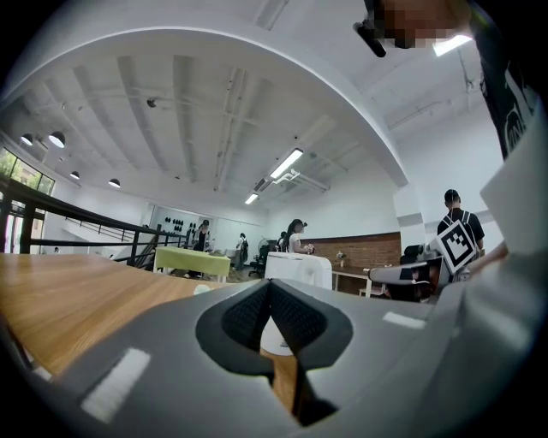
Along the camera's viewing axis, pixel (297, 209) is 498.6 centimetres out.
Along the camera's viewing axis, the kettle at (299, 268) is 29.9 centimetres out.
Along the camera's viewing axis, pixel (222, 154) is 351.4 centimetres out.
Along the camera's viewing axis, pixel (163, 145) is 344.7 centimetres out.
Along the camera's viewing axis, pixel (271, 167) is 413.0 centimetres out.
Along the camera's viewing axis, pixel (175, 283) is 63.4 centimetres out.
